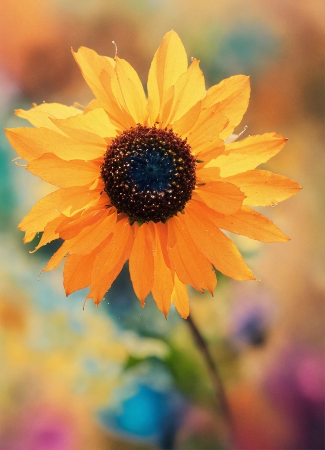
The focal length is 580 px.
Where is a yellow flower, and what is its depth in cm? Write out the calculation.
Position in the image: (150, 177)
Edge pixels: (11, 129), (288, 238)
Span in the image = √((288 - 11)² + (238 - 129)²) = 298 px
Real span ≈ 11.7 cm
Distance = focal length · real span / span in the image = 580 · 11.7 / 298 = 22.8 cm
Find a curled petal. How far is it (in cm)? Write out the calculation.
Position in the image: (53, 145)
Edge pixels: (7, 138), (104, 151)
Span in the image = √((104 - 7)² + (151 - 138)²) = 98 px
Real span ≈ 3.7 cm
Distance = focal length · real span / span in the image = 580 · 3.7 / 98 = 21.9 cm
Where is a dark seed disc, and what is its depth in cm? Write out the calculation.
Position in the image: (149, 174)
Edge pixels: (134, 128), (164, 220)
Span in the image = √((164 - 134)² + (220 - 128)²) = 97 px
Real span ≈ 3.8 cm
Distance = focal length · real span / span in the image = 580 · 3.8 / 97 = 22.7 cm
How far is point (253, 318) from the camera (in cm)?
29.2
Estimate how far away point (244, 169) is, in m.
0.23
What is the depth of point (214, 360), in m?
0.29
